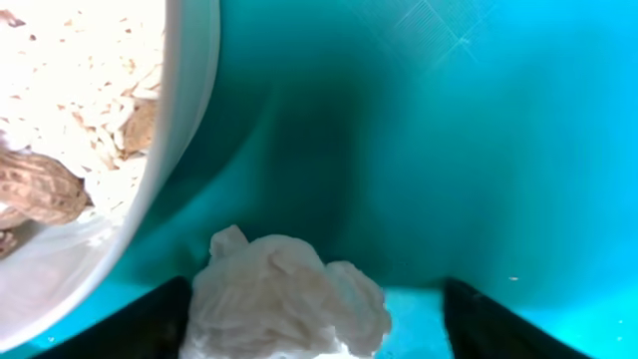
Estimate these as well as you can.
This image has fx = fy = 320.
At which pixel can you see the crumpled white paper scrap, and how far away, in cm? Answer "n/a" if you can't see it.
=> (284, 300), 8.1 cm
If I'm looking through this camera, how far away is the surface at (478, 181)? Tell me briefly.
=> 8.6 cm from the camera.
